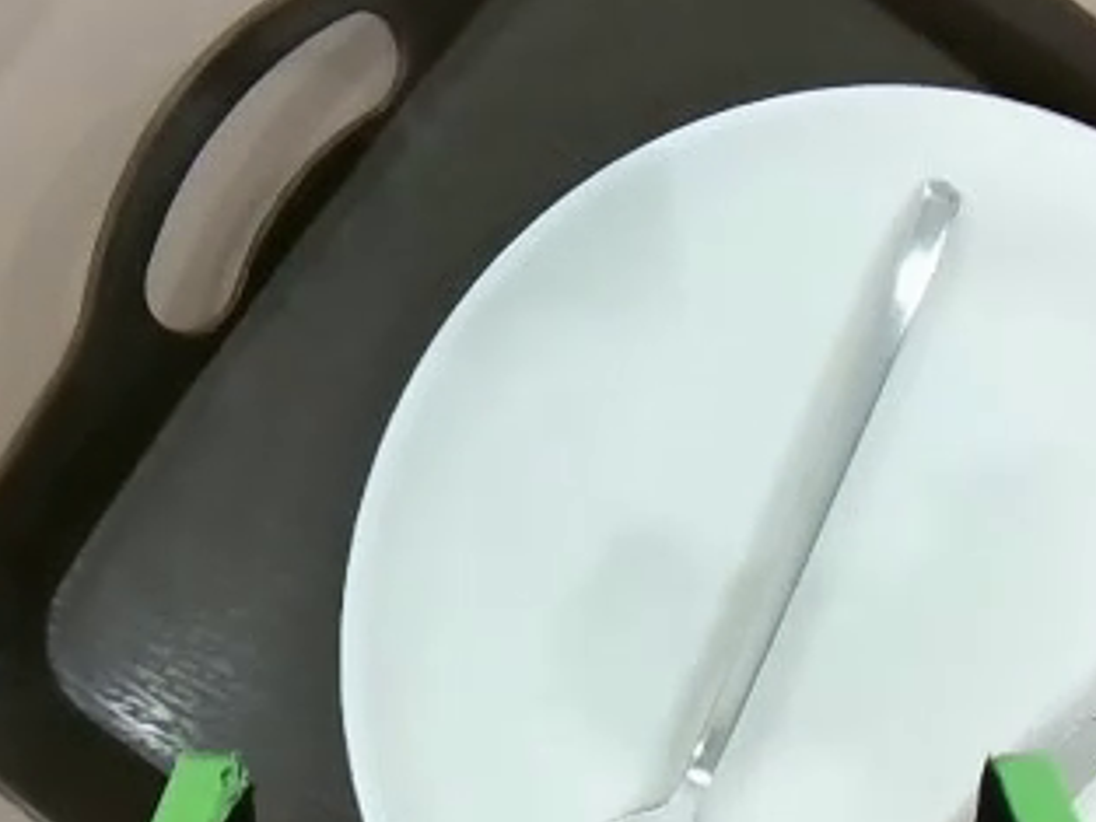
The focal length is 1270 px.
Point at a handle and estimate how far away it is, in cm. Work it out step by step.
Pixel: (856, 386)
Endpoints: (683, 777), (944, 184)
Size in pixels = sqrt((944 - 683)**2 + (777 - 184)**2) = 648 px
Physical size ~ 15.1 cm
Depth = focal length * physical size / size in pixels = 1270 * 15.1 / 648 = 29.6 cm
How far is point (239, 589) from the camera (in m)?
0.278
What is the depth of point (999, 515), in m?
0.298
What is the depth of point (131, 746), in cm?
27.1
